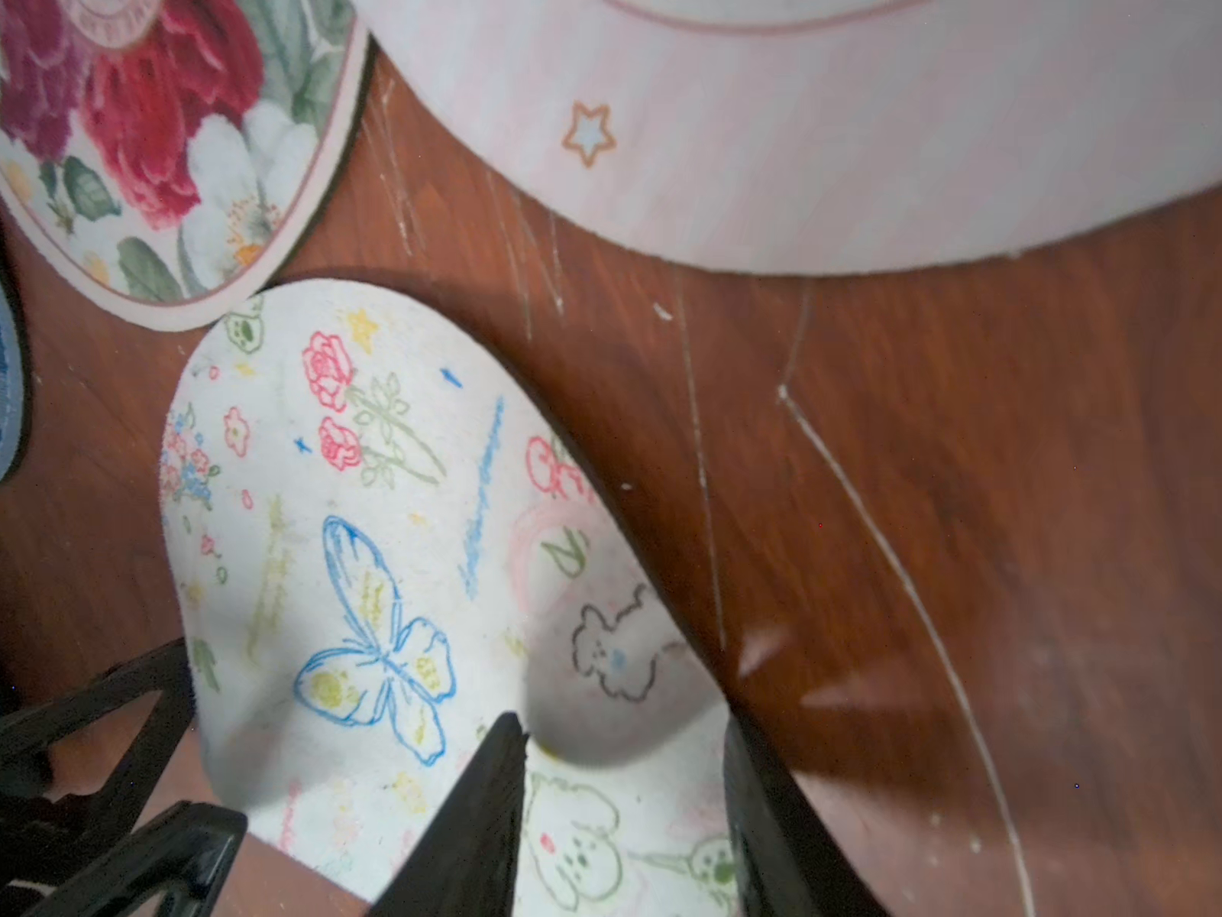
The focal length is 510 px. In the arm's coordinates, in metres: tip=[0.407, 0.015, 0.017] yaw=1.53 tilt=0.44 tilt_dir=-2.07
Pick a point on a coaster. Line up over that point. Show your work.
Coaster: pixel (160, 122)
Where the gripper would land: (638, 732)
Gap right in the picture ≈ -0.116 m
Gap up in the picture ≈ 0.108 m
Picture right, in the arm's axes = (cos(yaw), sin(yaw)) = (cos(1.53), sin(1.53)) = (0.041, 0.999)
Picture up, in the arm's axes = (-sin(yaw), cos(yaw)) = (-0.999, 0.041)
Move = gap right × picture right + gap up × picture up = -0.116 × (0.041, 0.999) + 0.108 × (-0.999, 0.041) = (-0.113, -0.111) m
Target = tip + move = (0.407, 0.015) + (-0.113, -0.111) = (0.294, -0.096) m
Distance to move = √((-0.113)² + (-0.111)²) = 0.158 m
Lined up already (within 0.02 m)? 0.158 ≥ 0.02, so no
